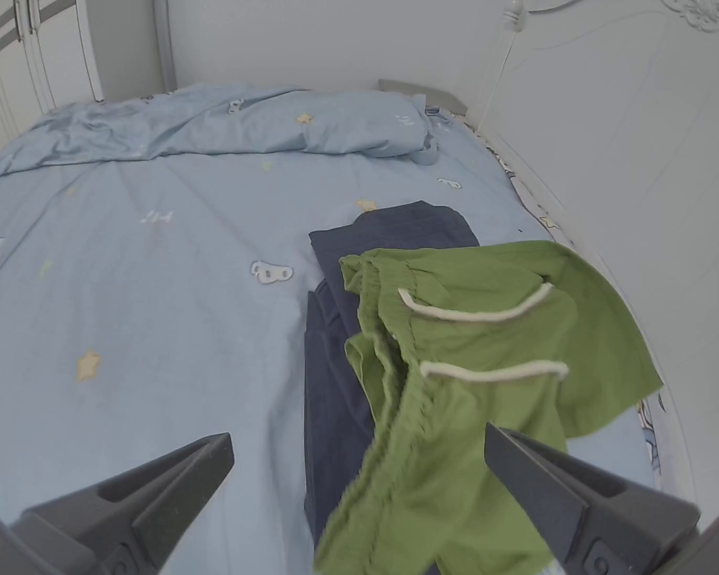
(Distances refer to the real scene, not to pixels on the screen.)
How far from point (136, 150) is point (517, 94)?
1.00m

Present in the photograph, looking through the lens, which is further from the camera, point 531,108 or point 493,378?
point 531,108

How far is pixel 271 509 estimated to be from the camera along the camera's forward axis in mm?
166

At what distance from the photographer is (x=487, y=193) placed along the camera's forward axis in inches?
21.27

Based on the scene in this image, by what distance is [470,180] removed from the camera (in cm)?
56.4

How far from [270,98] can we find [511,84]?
69.7 centimetres

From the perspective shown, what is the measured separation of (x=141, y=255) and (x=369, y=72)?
56.08 inches

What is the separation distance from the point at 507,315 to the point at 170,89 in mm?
1877

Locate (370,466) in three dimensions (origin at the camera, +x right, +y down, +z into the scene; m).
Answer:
(0.008, 0.115, 0.155)

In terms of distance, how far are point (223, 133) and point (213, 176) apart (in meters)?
0.14

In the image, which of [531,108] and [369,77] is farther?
[369,77]

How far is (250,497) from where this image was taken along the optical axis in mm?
168

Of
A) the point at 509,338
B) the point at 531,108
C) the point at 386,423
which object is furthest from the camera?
the point at 531,108

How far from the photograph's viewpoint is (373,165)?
20.85 inches

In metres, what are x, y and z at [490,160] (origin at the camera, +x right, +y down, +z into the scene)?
(0.354, -0.347, 0.664)

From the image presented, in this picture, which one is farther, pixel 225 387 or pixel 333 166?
pixel 333 166

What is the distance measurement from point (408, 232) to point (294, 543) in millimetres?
372

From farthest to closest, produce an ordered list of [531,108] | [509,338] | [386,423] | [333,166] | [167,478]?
1. [531,108]
2. [333,166]
3. [509,338]
4. [386,423]
5. [167,478]

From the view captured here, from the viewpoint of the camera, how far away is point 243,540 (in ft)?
0.48

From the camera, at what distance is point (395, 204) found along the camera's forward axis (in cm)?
44.6

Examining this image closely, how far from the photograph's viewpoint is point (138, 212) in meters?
0.35

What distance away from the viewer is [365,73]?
3.919 ft

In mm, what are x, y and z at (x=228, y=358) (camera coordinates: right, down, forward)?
(-127, 68, 242)
